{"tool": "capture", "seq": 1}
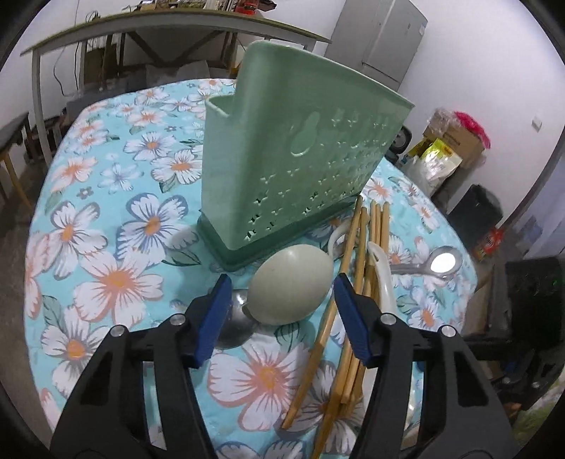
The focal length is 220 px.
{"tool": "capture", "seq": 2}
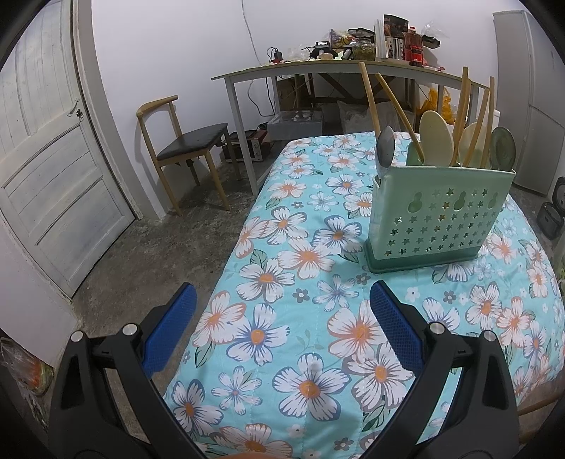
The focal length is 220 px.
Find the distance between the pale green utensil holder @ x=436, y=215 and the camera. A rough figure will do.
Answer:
7 inches.
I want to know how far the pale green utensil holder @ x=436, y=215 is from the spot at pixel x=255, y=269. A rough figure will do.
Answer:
9 inches.
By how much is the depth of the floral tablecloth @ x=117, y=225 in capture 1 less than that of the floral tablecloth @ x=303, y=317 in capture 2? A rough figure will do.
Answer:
3 inches.
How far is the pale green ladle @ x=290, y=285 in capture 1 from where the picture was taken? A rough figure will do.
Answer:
5 inches.
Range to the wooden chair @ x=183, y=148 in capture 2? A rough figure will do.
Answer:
39 inches.
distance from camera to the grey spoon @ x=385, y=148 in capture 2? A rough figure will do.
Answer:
6 inches.
